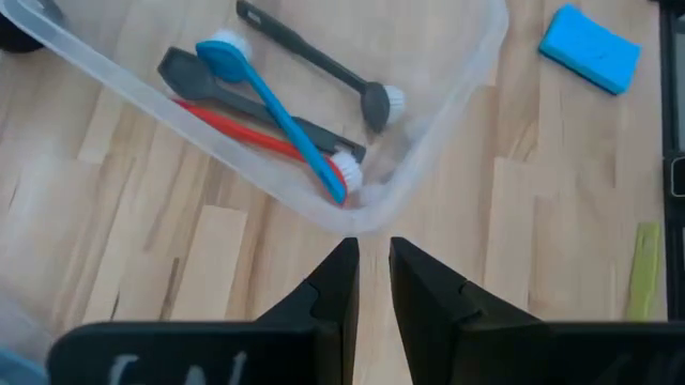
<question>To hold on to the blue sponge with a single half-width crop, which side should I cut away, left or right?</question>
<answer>left</answer>
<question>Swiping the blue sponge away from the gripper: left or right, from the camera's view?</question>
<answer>right</answer>
